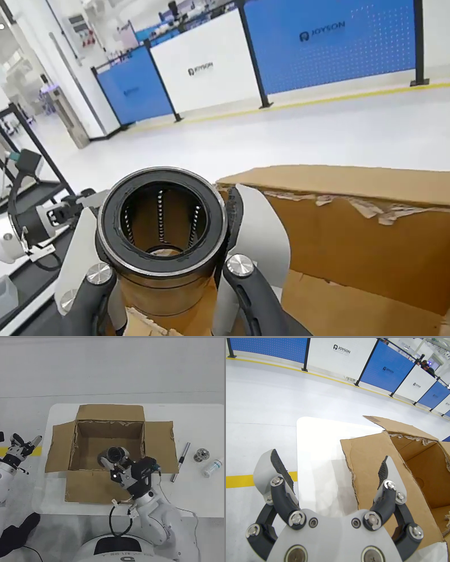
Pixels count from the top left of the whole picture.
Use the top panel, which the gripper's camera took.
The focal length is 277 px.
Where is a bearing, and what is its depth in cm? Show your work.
Position in the image: (160, 261)
Endpoints: (99, 212), (215, 264)
Apparent size = sqrt((215 - 99)^2 + (264 - 212)^2) = 127 px
Physical size: about 4.7 cm
Distance from the camera = focal length * physical size / apparent size = 277 * 4.7 / 127 = 10.3 cm
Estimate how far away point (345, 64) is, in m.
2.440
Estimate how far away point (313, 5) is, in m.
2.297
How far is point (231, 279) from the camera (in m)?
0.084
